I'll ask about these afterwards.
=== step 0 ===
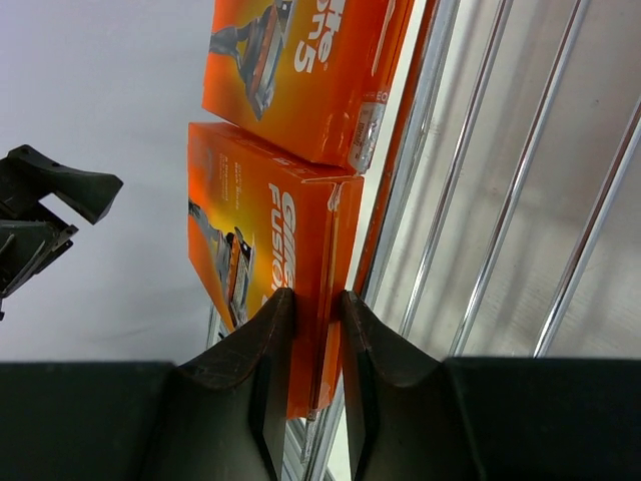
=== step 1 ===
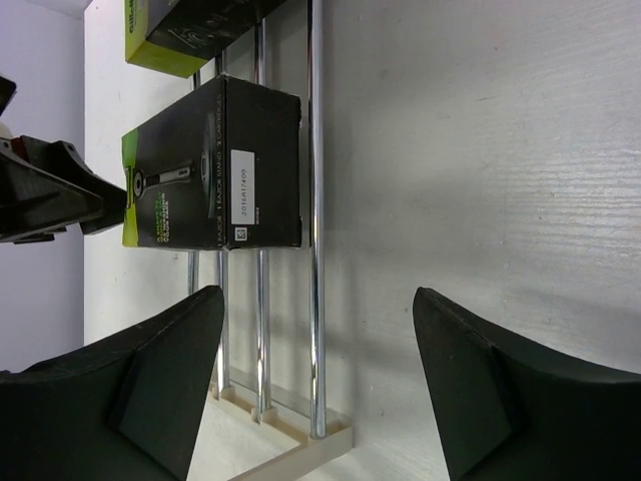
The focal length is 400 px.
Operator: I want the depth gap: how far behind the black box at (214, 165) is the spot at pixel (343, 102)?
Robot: 41mm.
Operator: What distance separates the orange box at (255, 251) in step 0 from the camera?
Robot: 174mm.
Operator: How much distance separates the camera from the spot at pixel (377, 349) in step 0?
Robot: 86mm.
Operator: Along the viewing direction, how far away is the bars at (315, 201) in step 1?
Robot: 243mm.
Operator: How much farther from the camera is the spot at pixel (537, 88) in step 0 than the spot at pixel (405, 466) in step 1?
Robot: 59mm.
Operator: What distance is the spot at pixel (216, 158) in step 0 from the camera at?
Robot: 222mm.
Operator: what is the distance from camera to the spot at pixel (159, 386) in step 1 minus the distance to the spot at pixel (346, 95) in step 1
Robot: -170mm.
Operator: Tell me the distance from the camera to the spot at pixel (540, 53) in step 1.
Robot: 175mm.
